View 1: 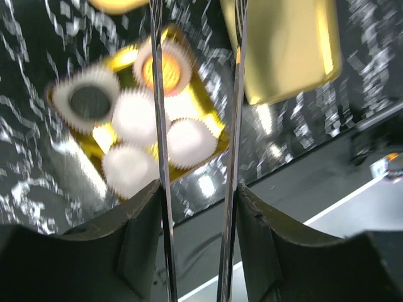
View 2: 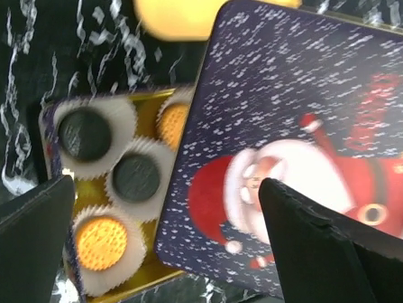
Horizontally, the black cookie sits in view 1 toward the left.
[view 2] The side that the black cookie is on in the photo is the left.
